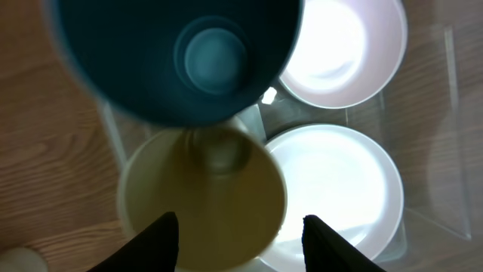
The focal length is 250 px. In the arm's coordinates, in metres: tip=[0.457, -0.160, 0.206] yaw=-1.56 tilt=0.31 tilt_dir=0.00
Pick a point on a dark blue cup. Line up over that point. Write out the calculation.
Dark blue cup: at (179, 59)
Going straight down, the gripper lands at: (240, 139)
Gap right in the image ≈ -0.060 m
Gap up in the image ≈ 0.087 m
Image right, in the arm's axes = (cos(yaw), sin(yaw)) = (cos(-1.56), sin(-1.56)) = (0.011, -1.000)
Image up, in the arm's axes = (-sin(yaw), cos(yaw)) = (1.000, 0.011)
Move = gap right · image right + gap up · image up = -0.060 · (0.011, -1.000) + 0.087 · (1.000, 0.011) = (0.086, 0.061) m
Target = tip + move = (0.457, -0.160) + (0.086, 0.061) = (0.543, -0.099) m
Length of the move = √(0.086² + 0.061²) = 0.105 m
Lined up to begin with (within 0.02 m)? 0.105 ≥ 0.02, so no
